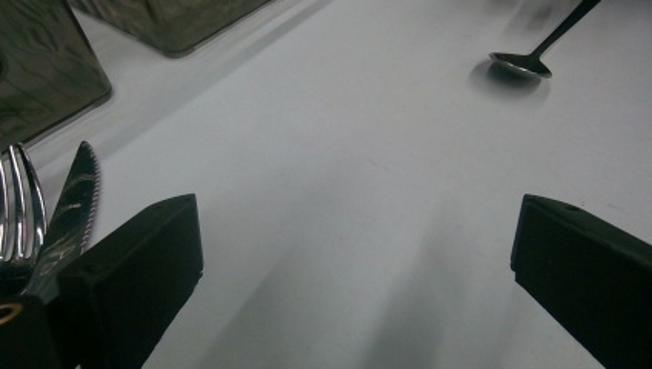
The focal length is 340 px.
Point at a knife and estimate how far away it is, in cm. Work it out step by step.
Pixel: (71, 223)
Endpoints: (53, 217), (89, 231)
Size in pixels = sqrt((89 - 53)**2 + (231 - 217)**2) = 39 px
Actual size ~ 1.5 cm
Depth = focal length * actual size / size in pixels = 340 * 1.5 / 39 = 13.1 cm
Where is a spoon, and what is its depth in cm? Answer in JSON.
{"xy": [526, 65], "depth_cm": 19.5}
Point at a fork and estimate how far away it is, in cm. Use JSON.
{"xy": [20, 242], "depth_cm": 12.3}
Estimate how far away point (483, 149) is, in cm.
16.7
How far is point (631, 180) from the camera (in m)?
0.162
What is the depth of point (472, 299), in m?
0.124
